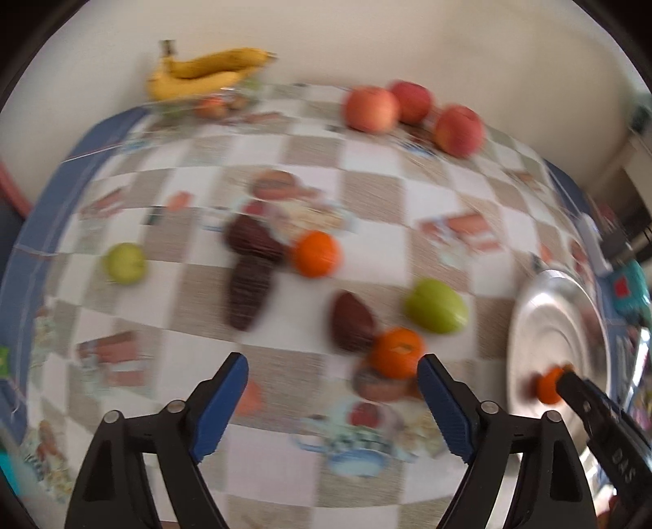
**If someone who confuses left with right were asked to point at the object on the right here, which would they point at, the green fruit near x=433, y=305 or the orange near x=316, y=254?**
the orange

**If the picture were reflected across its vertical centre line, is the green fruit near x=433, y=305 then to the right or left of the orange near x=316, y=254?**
left

